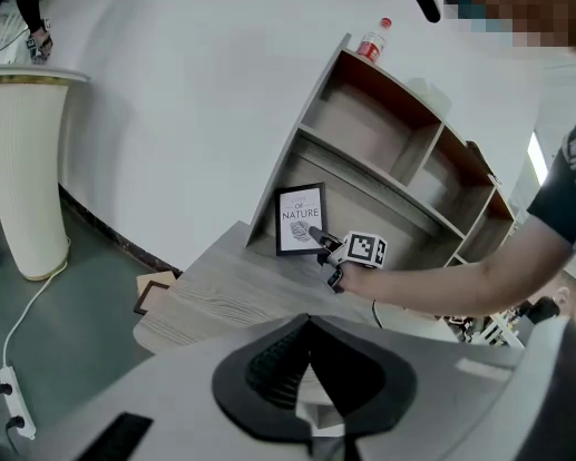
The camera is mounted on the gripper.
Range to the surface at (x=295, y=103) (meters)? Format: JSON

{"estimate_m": 0.419}

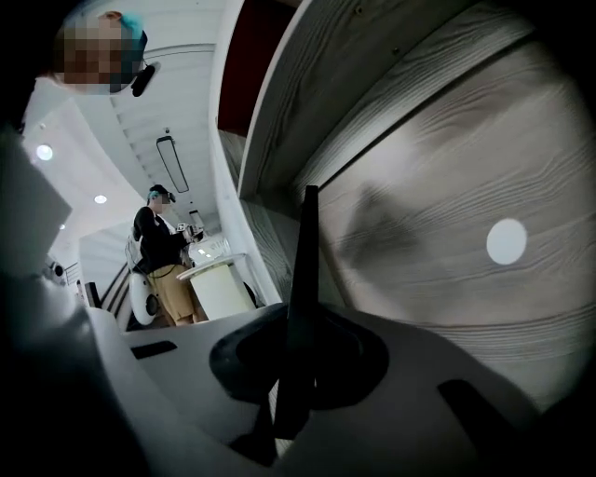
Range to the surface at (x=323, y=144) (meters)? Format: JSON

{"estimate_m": 0.195}

